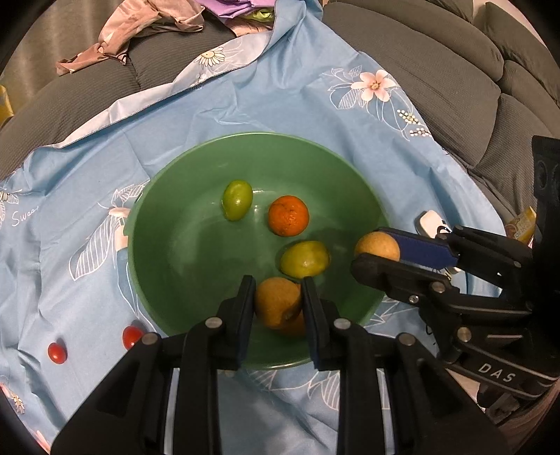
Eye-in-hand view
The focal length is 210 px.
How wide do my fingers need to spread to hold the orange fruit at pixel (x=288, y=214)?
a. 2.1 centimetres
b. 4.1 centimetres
b

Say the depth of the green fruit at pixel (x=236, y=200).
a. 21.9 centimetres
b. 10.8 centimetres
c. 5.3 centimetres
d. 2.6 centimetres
a

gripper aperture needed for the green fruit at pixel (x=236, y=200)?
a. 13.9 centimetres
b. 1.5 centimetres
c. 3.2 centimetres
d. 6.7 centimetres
c

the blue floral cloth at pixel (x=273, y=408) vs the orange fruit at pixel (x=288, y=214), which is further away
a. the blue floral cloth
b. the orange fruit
b

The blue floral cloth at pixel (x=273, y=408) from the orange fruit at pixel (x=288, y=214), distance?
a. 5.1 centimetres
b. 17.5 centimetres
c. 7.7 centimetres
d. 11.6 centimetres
b

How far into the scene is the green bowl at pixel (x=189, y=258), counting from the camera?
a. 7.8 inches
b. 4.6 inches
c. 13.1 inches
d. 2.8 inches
a

